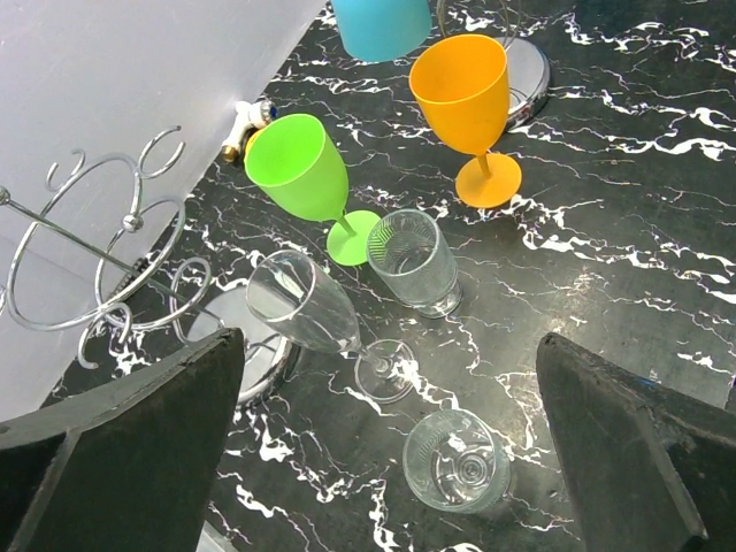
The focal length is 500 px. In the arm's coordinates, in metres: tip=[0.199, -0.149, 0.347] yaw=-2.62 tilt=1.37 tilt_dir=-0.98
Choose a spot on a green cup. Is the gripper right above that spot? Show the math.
Green cup: at (312, 175)
Going straight down, the gripper lands at: (500, 458)
Offset right in the image ≈ -0.133 m
Offset up in the image ≈ 0.233 m
Image right, in the arm's axes = (cos(yaw), sin(yaw)) = (cos(-2.62), sin(-2.62)) = (-0.867, -0.498)
Image up, in the arm's axes = (-sin(yaw), cos(yaw)) = (0.498, -0.867)
Move = offset right · image right + offset up · image up = -0.133 · (-0.867, -0.498) + 0.233 · (0.498, -0.867) = (0.231, -0.136) m
New position = tip + move = (0.199, -0.149) + (0.231, -0.136) = (0.430, -0.285) m
Distance to move = √(0.231² + (-0.136)²) = 0.268 m
Lined up (within 0.02 m)? 0.268 ≥ 0.02, so no
